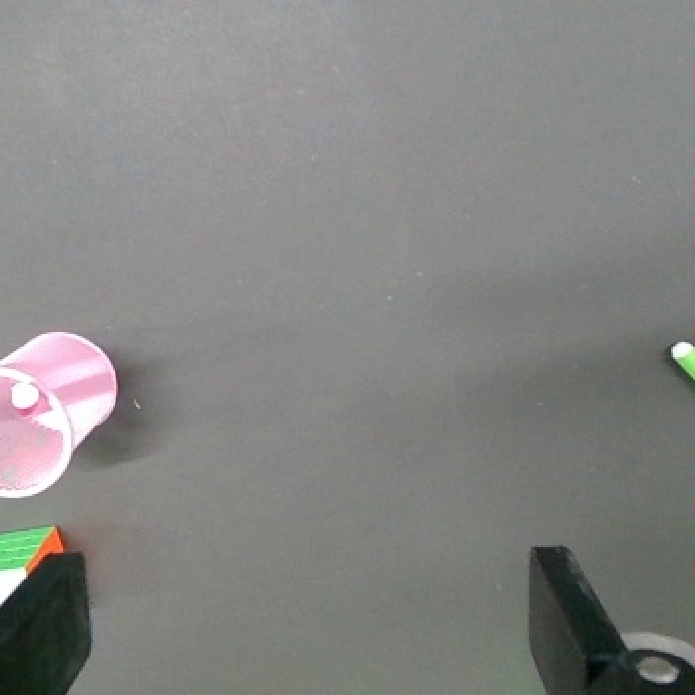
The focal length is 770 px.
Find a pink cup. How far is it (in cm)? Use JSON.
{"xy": [91, 376], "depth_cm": 55.3}
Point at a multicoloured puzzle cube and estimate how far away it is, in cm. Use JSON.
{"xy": [4, 569], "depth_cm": 56.2}
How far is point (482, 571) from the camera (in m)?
0.607
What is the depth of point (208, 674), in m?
0.643
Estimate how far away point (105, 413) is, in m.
0.570
